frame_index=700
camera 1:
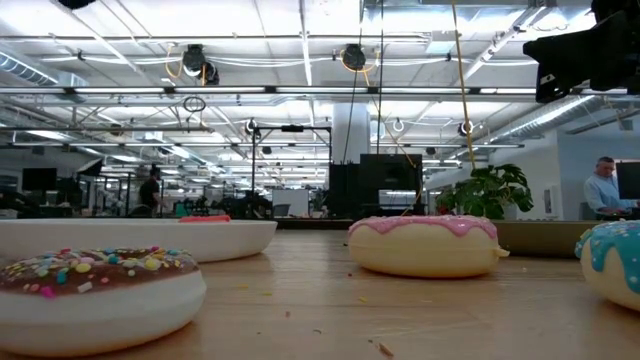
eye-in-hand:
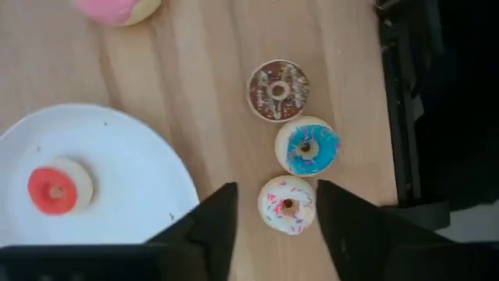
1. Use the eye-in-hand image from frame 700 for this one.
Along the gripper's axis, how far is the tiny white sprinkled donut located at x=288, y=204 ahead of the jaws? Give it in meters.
0.091
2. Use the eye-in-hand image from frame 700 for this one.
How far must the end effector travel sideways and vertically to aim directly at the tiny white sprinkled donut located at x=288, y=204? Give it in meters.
0.021 to the right; 0.070 down
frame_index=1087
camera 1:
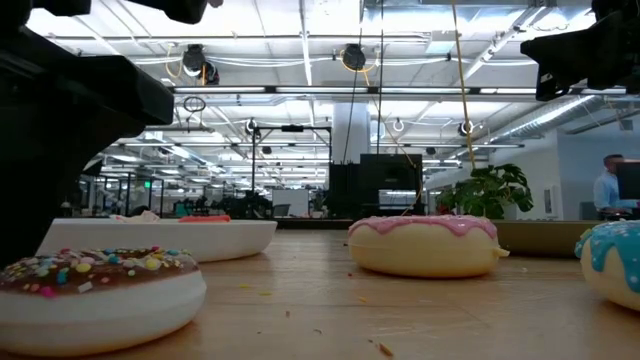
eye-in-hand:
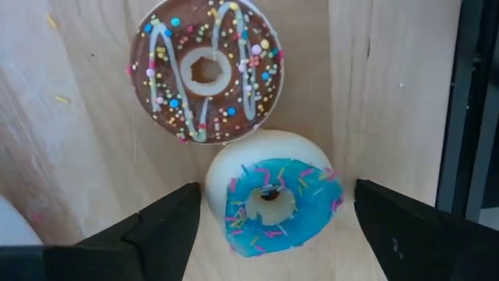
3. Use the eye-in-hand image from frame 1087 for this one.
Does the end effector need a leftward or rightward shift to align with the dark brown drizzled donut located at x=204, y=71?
left
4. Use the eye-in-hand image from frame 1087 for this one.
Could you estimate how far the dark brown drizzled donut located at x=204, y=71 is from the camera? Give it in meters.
0.083
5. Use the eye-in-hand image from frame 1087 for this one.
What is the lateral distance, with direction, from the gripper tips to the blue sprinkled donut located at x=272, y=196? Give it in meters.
0.002 to the left
